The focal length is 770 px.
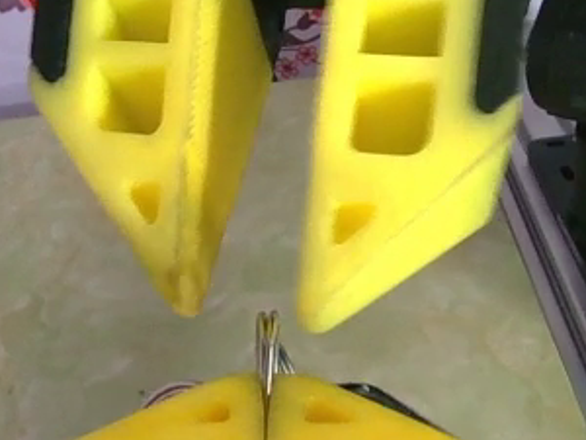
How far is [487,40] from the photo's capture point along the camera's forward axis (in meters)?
0.098

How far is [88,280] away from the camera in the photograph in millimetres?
466

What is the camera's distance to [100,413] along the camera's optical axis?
37.7 centimetres

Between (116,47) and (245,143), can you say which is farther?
(245,143)

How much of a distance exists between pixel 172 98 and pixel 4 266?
424mm

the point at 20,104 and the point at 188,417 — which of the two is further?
the point at 20,104

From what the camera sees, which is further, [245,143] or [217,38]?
[245,143]

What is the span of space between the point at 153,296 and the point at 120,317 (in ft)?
0.073

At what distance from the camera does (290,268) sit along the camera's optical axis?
1.459ft

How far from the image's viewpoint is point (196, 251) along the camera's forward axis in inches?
4.35

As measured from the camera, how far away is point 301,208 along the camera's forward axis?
1.621 feet

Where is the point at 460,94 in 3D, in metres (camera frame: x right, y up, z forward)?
(0.021, 0.016, 0.098)

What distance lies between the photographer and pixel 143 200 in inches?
4.25

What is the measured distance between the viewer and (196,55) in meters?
0.105

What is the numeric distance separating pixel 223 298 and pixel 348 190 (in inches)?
13.32

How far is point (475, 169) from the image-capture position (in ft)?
0.326

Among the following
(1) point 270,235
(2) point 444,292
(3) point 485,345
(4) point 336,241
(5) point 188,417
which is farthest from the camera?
(1) point 270,235

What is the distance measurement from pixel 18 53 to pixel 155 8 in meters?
0.662

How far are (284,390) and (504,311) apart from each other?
323mm

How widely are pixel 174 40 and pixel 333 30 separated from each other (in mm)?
22

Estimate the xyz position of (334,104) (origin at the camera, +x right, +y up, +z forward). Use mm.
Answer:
(6, 15, 101)

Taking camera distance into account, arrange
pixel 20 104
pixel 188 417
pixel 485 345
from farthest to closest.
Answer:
1. pixel 20 104
2. pixel 485 345
3. pixel 188 417

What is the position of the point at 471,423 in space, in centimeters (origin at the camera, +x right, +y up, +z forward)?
(7.5, -8.5, 34.0)
